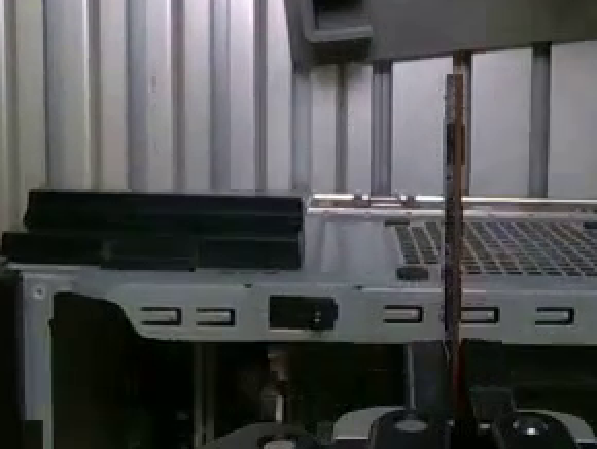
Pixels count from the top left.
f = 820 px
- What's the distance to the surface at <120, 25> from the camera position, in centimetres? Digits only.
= 39.1
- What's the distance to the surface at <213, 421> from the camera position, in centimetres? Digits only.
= 38.7
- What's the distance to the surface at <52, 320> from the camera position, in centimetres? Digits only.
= 25.0
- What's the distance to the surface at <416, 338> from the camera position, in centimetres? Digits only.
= 23.5
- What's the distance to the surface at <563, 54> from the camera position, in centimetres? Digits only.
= 38.0
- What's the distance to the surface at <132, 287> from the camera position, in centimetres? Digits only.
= 23.7
